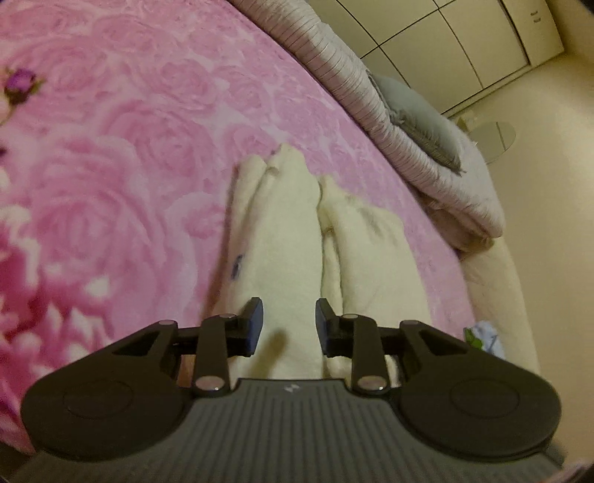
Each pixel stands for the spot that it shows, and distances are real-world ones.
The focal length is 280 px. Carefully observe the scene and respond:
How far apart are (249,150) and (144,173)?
0.143 m

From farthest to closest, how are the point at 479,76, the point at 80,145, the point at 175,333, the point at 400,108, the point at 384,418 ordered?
the point at 479,76, the point at 400,108, the point at 80,145, the point at 175,333, the point at 384,418

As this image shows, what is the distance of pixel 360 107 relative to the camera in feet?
2.230

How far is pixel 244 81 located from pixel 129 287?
0.348 m

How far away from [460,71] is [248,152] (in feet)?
7.823

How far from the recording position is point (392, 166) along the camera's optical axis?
805 millimetres

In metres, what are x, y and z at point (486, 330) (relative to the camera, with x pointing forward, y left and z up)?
(0.712, -0.646, -0.294)

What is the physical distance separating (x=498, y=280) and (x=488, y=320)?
20.9 centimetres

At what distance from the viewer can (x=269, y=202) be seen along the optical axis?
8.98 inches

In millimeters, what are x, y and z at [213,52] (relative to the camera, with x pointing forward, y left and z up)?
(323, 121, 286)

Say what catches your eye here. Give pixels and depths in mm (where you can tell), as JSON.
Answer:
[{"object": "grey pillow", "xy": [419, 119], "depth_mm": 753}, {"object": "cream fleece garment", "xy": [281, 237]}, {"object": "pink rose blanket", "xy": [130, 167], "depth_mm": 167}, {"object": "rolled grey-pink quilt", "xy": [371, 104], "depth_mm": 680}]

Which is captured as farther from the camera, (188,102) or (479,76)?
(479,76)

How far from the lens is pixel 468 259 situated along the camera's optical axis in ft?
3.842

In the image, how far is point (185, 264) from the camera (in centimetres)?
17.6

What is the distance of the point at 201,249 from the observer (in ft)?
0.628

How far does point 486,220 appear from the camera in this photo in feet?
3.071

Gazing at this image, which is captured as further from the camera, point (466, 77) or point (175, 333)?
point (466, 77)

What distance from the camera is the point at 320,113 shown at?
0.532 metres
